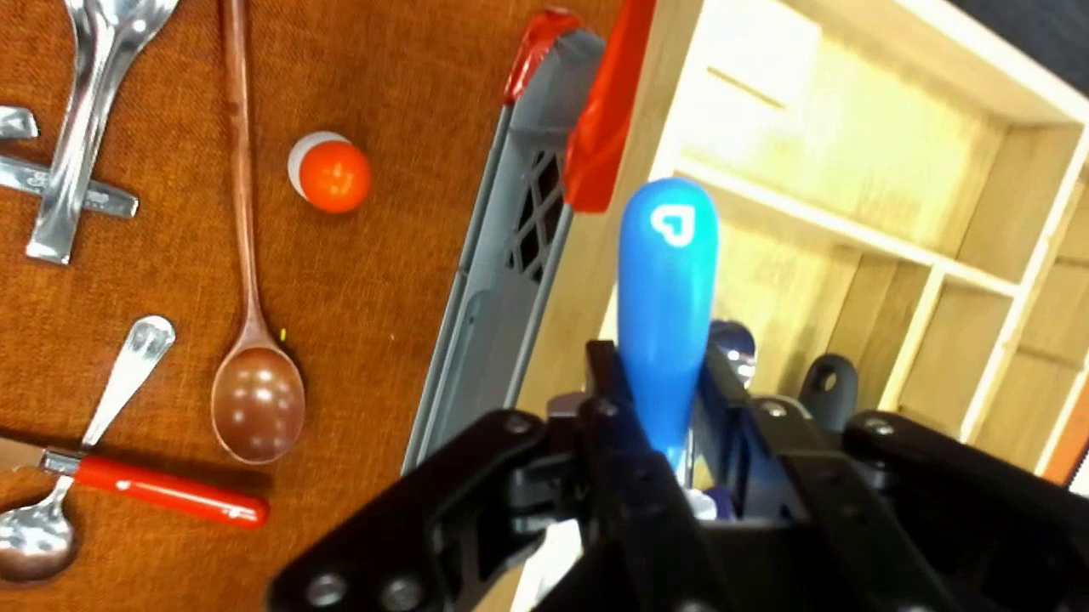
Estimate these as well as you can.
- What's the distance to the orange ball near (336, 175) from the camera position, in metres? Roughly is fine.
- 0.27 m
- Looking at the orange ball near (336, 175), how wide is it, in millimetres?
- 31 mm
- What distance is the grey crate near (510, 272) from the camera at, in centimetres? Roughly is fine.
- 31 cm
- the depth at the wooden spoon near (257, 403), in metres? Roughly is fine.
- 0.31 m
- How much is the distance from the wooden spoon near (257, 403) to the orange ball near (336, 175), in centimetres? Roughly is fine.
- 13 cm
